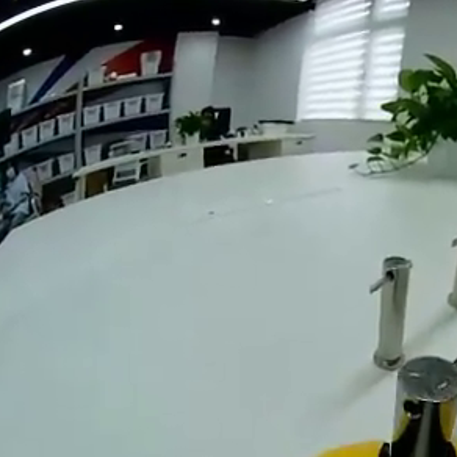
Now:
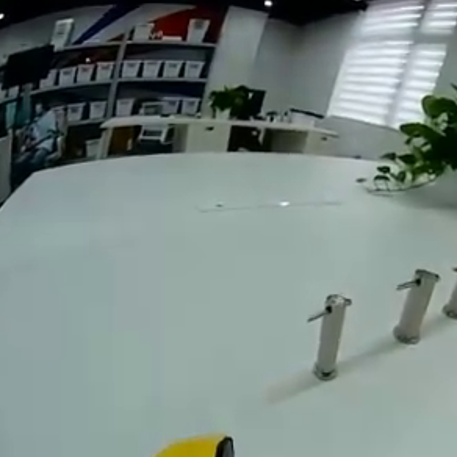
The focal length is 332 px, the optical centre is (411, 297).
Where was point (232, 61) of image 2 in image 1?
[191, 86]
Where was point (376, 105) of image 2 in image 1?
[344, 100]
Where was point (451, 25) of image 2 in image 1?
[404, 7]
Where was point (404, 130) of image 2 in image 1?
[386, 110]
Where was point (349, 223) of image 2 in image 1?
[356, 205]
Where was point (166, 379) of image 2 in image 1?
[191, 411]
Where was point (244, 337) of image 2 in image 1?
[278, 339]
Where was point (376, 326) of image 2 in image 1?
[426, 299]
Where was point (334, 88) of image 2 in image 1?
[298, 92]
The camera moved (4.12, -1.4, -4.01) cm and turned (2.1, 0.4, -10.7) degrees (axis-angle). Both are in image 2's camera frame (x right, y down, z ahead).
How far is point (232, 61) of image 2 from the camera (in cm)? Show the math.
Same point in image 1: (191, 86)
Lens distortion: too large to triangulate
Estimated depth ~ 349.2 cm
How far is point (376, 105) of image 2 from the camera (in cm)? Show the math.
Same point in image 1: (344, 100)
Lens distortion: too large to triangulate
Estimated depth ~ 328.9 cm
